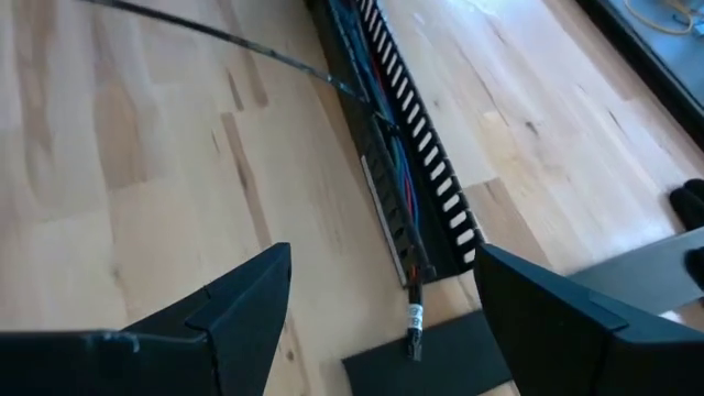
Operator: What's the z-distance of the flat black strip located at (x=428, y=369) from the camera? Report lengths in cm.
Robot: 22.7 centimeters.
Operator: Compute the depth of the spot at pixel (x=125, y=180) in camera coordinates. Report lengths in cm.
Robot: 25.1 centimeters.
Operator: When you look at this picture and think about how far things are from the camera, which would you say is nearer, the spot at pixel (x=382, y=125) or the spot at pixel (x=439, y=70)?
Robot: The spot at pixel (x=382, y=125).
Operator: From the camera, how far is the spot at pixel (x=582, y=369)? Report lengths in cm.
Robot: 6.3 centimeters.
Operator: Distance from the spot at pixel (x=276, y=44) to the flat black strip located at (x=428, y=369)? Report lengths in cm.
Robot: 30.0 centimeters.
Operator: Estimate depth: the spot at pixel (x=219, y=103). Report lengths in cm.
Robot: 29.3 centimeters.
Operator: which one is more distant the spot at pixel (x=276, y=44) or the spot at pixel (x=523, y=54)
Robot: The spot at pixel (x=523, y=54).
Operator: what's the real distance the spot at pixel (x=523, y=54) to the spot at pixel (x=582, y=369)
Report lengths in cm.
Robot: 41.9 centimeters.
